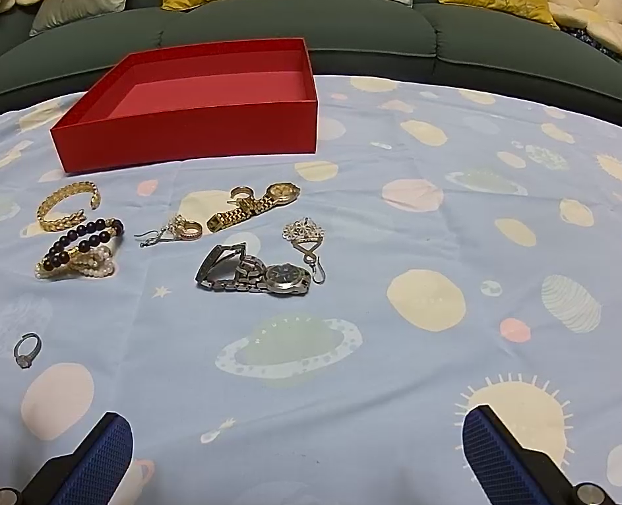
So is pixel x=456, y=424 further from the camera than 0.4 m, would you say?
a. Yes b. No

b.

